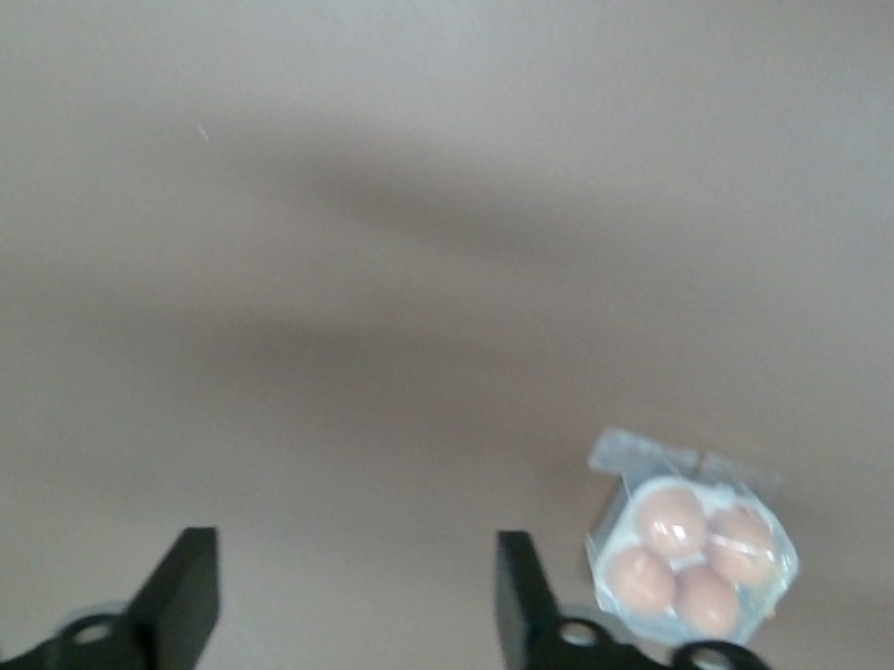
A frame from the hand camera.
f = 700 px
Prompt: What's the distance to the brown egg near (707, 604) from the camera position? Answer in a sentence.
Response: Along the camera's viewing axis, the brown egg near (707, 604) is 43.8 centimeters out.

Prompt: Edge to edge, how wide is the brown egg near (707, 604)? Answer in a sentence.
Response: From the image, the width of the brown egg near (707, 604) is estimated at 4.5 centimeters.

